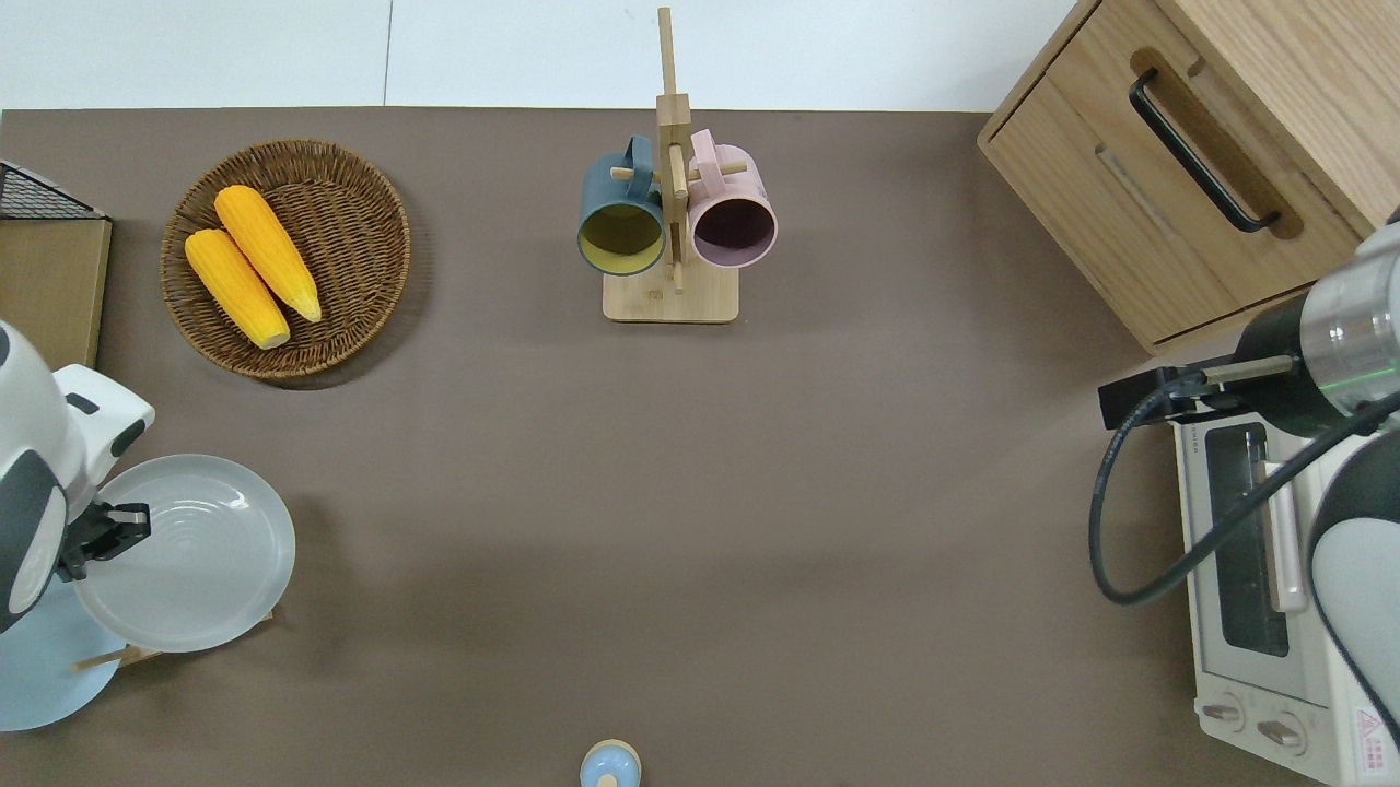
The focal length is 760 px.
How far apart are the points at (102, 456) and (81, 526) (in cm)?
6.8
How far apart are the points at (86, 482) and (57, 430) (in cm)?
8.0
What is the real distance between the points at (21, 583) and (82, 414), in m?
0.157
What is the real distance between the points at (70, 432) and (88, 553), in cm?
20.2
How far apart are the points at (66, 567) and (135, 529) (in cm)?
7.9
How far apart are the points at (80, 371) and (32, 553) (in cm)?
18.6
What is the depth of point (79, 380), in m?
0.529
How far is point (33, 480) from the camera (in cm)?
40.4
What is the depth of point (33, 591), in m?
0.415
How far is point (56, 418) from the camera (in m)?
0.435
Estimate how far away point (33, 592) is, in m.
0.415
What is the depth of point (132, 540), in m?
0.607
